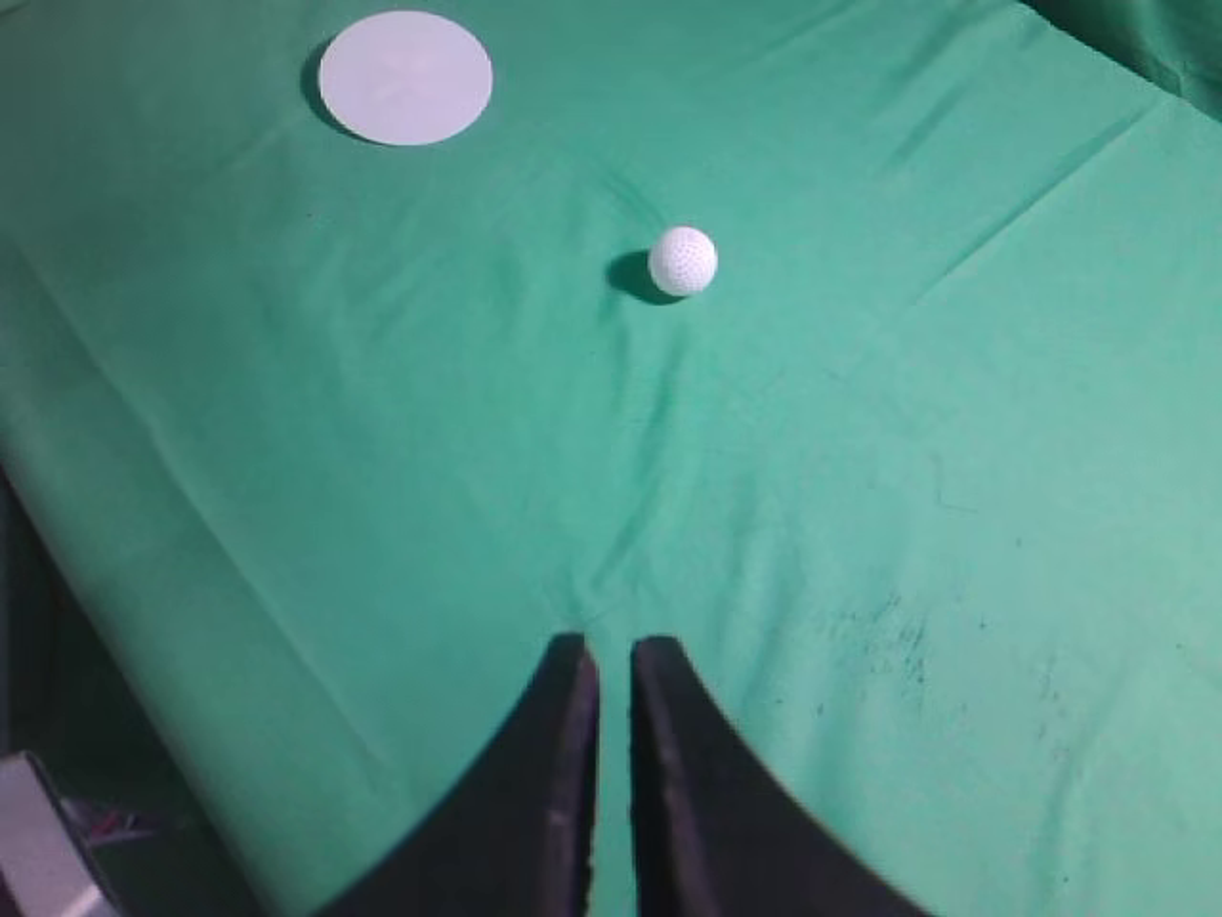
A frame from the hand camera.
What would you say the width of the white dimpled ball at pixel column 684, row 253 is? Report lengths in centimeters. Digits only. 4.0
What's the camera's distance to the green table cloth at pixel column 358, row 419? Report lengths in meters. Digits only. 0.525
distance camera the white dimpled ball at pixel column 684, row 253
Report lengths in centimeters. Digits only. 54.3
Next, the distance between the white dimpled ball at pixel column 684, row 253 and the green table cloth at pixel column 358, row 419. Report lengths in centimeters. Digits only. 20.9
